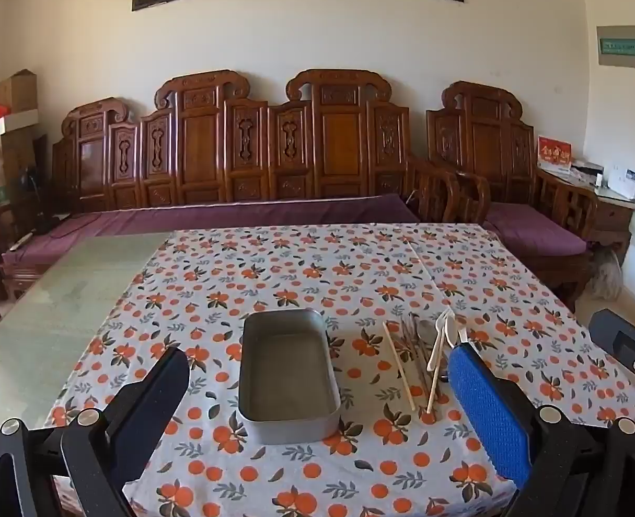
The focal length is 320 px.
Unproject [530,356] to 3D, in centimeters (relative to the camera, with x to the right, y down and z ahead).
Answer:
(37.3, 17.2, 45.6)

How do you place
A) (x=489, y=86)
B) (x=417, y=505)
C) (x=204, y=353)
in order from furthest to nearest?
(x=489, y=86)
(x=204, y=353)
(x=417, y=505)

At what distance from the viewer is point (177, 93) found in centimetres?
139.5

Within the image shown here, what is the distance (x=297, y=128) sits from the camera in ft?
4.87

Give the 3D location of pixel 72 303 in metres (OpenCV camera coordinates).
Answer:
(-0.576, 0.107, 0.589)

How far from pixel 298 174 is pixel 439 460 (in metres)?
1.41

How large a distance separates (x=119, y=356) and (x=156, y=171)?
1316 millimetres

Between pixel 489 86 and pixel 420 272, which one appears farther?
pixel 489 86

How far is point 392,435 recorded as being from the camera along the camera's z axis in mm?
359

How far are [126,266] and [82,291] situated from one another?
0.475 ft

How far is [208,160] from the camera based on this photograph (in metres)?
1.51

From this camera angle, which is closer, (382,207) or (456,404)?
(456,404)

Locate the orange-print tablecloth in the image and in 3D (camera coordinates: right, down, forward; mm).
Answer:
(320, 483), at (3, 256, 302)

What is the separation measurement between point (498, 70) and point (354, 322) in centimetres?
173.4

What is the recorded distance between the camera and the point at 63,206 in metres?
1.52

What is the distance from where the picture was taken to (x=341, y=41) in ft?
4.44

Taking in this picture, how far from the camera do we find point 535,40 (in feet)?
4.17

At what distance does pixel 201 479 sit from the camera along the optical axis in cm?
29.7
